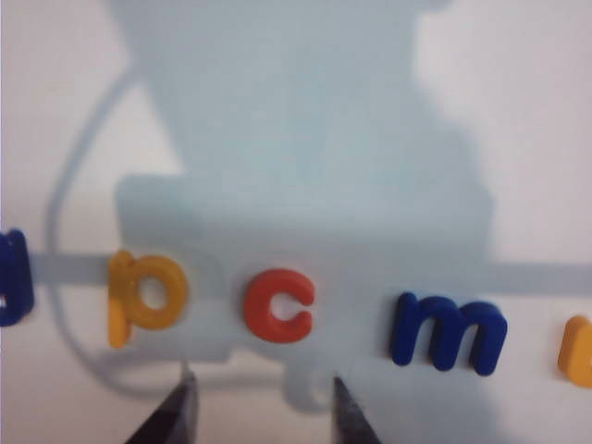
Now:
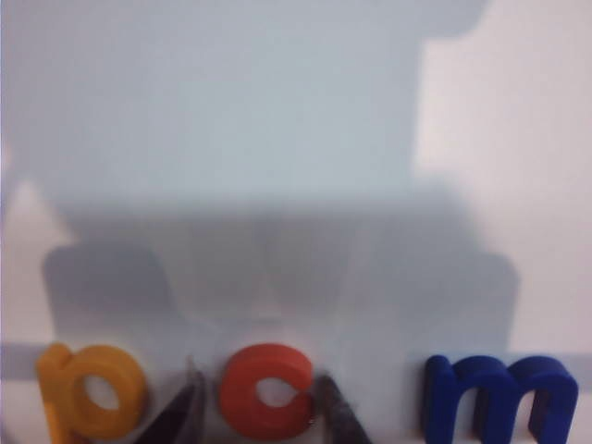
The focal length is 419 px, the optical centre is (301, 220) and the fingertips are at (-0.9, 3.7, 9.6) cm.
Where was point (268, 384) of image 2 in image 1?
[281, 297]
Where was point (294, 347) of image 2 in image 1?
[303, 273]
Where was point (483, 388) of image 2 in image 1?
[439, 320]
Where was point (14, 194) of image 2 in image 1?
[98, 138]
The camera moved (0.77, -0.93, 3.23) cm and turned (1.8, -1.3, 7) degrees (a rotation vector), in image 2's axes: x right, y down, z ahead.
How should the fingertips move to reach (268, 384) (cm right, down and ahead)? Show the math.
Match in image 1: (281, 297)
Lens distortion: small
Without the rotation = (281, 297) rotated by (-1.8, 1.3, -7) degrees = (301, 312)
Parallax in y = 312 − 384 = -72 px
Pixels from centre = 312 − 220 = 92 px
Depth = (focal length × move down − pixels from centre × move ahead) / parallax = (419 × (-0.93) − 92 × 3.23) / (-72) = (-389.67 − 297.16) / (-72) = -686.83 / (-72) = 9.5 cm
Right of the camera = (x − centre x) × depth / focal length = (268 − 301) × 9.5 / 419 = -0.7 cm
Down from the camera = (y − centre y) × depth / focal length = (384 − 220) × 9.5 / 419 = 3.7 cm
Offset = (right, down, depth) − fingertips = (-0.7, 3.7, 9.5) − (-0.9, 3.7, 9.6) = (0.2, 0.0, -0.1) cm
Would the fingertips close on that exact spot? yes
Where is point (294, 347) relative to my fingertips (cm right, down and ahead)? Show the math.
Match in image 1: (303, 273)
Lens distortion: small
Without the rotation = (303, 273) rotated by (-1.8, 1.3, -7) degrees = (320, 285)
Parallax in y = 285 − 347 = -62 px
Pixels from centre = 285 − 220 = 65 px
Depth = (focal length × move down − pixels from centre × move ahead) / parallax = (419 × (-0.93) − 65 × 3.23) / (-62) = (-389.67 − 209.95) / (-62) = -599.62 / (-62) = 9.7 cm
Right of the camera = (x − centre x) × depth / focal length = (294 − 301) × 9.7 / 419 = -0.2 cm
Down from the camera = (y − centre y) × depth / focal length = (347 − 220) × 9.7 / 419 = 2.9 cm
Offset = (right, down, depth) − fingertips = (-0.2, 2.9, 9.7) − (-0.9, 3.7, 9.6) = (0.7, -0.8, 0.1) cm
Would the fingertips close on that exact spot? maybe
